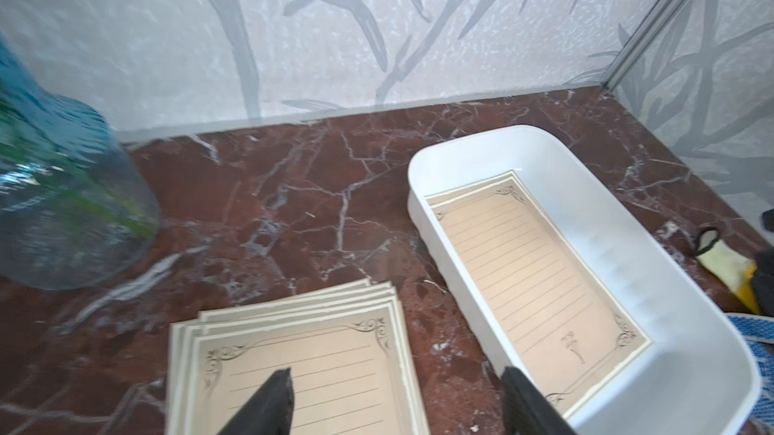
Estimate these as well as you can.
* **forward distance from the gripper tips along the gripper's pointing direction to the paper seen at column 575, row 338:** 18.8 centimeters
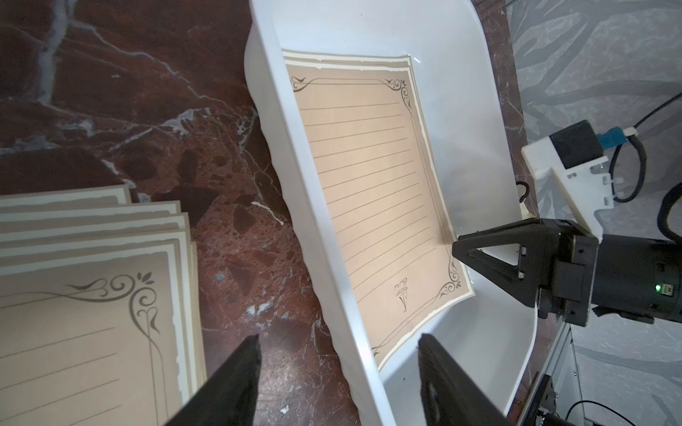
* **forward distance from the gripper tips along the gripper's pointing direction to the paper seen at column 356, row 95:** 18.2 centimeters
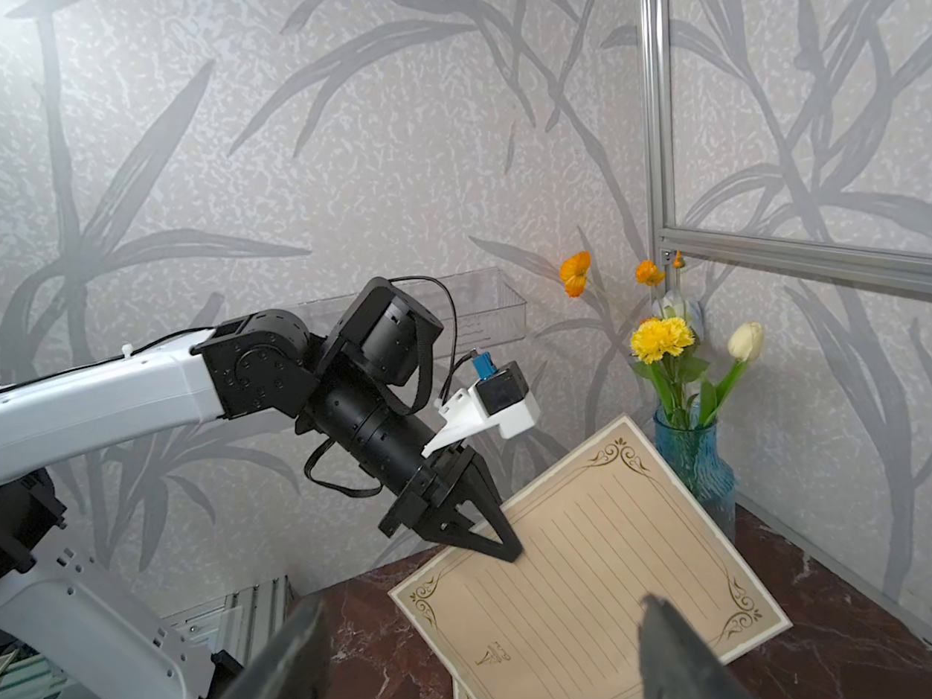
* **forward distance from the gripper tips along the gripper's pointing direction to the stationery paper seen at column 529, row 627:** 20.6 centimeters
